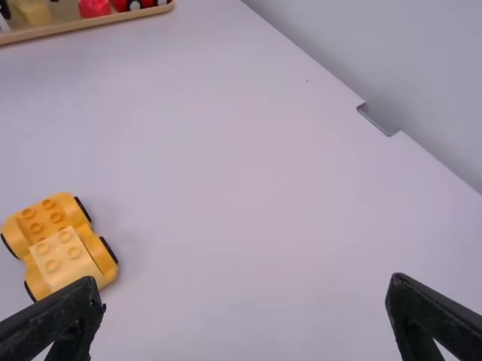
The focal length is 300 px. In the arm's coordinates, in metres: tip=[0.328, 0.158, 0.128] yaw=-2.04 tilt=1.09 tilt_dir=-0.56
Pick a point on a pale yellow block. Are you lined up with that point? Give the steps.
Pale yellow block: at (62, 259)
Where the gripper would land, going straight down: (209, 352)
Offset right in the picture ~ -0.112 m
Offset up in the picture ~ 0.052 m
Picture right, in the arm's axes = (cos(yaw), sin(yaw)) = (cos(-2.04), sin(-2.04)) = (-0.452, -0.892)
Picture up, in the arm's axes = (-sin(yaw), cos(yaw)) = (0.892, -0.452)
Move = offset right * picture right + offset up * picture up = -0.112 * (-0.452, -0.892) + 0.052 * (0.892, -0.452) = (0.097, 0.076) m
Goal = tip + move = (0.328, 0.158) + (0.097, 0.076) = (0.425, 0.234) m
Distance to move = sqrt(0.097**2 + 0.076**2) = 0.123 m
Lined up (within 0.02 m)? 0.123 >= 0.02, so no
